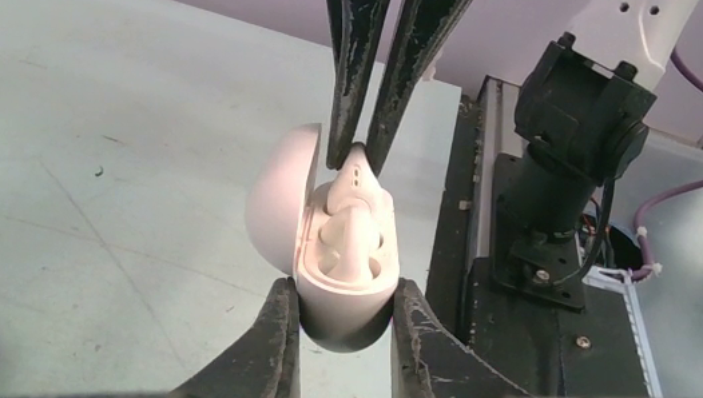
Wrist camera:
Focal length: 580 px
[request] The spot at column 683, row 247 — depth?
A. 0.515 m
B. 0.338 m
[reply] A. 0.515 m
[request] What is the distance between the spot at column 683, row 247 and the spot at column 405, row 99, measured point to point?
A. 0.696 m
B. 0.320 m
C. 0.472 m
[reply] C. 0.472 m
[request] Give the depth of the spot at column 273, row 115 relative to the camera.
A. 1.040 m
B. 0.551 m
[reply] B. 0.551 m
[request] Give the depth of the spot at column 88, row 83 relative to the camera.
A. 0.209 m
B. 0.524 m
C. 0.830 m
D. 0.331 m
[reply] B. 0.524 m
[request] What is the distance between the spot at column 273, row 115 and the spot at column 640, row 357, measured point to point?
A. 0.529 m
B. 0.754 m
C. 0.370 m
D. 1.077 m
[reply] C. 0.370 m
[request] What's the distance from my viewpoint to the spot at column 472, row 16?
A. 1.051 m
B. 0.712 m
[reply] B. 0.712 m
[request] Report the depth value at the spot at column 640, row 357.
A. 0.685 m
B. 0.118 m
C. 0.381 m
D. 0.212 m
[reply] C. 0.381 m
